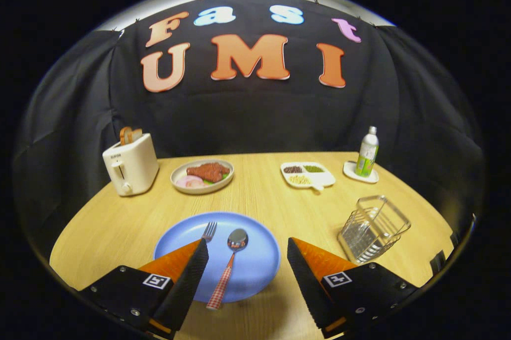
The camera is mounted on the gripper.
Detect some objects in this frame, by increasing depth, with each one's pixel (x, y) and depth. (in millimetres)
- blue plate: [255, 266]; 207 mm
- spoon with checkered handle: [237, 240]; 245 mm
- metal fork: [209, 233]; 273 mm
- white toaster: [132, 168]; 366 mm
- green white bottle: [369, 145]; 380 mm
- white divided plate: [325, 178]; 429 mm
- brown fried meat: [212, 172]; 468 mm
- white divided plate: [180, 172]; 493 mm
- white divided plate: [349, 168]; 496 mm

